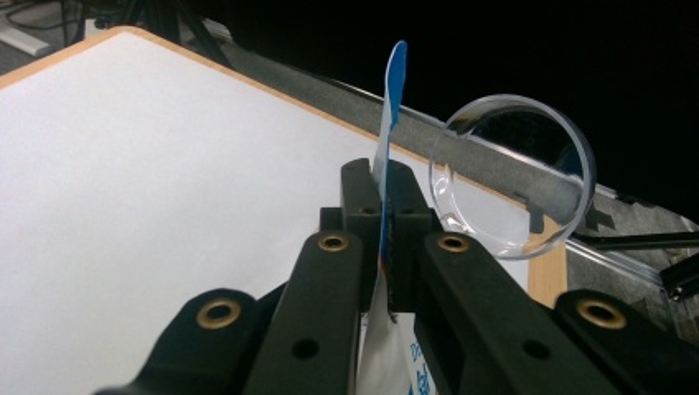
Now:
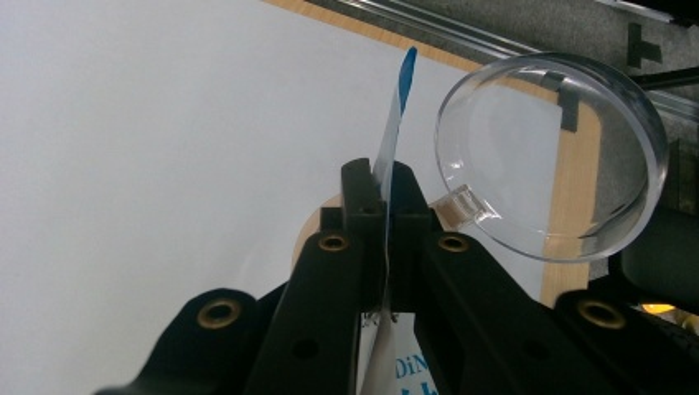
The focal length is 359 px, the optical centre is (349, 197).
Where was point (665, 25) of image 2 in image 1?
[612, 200]
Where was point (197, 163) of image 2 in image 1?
[214, 206]
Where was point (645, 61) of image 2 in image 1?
[601, 226]
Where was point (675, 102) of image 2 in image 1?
[634, 265]
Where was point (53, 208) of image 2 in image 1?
[74, 221]
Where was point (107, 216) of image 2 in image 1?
[121, 235]
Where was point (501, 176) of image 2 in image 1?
hidden
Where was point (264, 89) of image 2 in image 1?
[283, 161]
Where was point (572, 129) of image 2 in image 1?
[539, 232]
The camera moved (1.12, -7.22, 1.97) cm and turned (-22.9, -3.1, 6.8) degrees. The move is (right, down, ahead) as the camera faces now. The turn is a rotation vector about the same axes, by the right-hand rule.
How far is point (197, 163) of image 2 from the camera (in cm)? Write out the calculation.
In image 1: (214, 206)
Lens distortion: small
With the camera's turn undone = (214, 206) rotated by (22.9, 3.1, -6.8) degrees = (221, 74)
Parallax in y = 74 - 163 = -89 px
Pixels from centre = 74 - 197 = -123 px
Depth = (focal length · move down - pixels from centre · move ahead) / parallax = (359 · (-7.22) - (-123) · 1.97) / (-89) = (-2591.98 - (-242.31)) / (-89) = -2349.67 / (-89) = 26.4 cm
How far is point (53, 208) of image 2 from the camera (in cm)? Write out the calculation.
In image 1: (74, 221)
Lens distortion: small
With the camera's turn undone = (74, 221) rotated by (22.9, 3.1, -6.8) degrees = (91, 108)
Parallax in y = 108 - 208 = -100 px
Pixels from centre = 108 - 197 = -89 px
Depth = (focal length · move down - pixels from centre · move ahead) / parallax = (359 · (-7.22) - (-89) · 1.97) / (-100) = (-2591.98 - (-175.33)) / (-100) = -2416.65 / (-100) = 24.2 cm
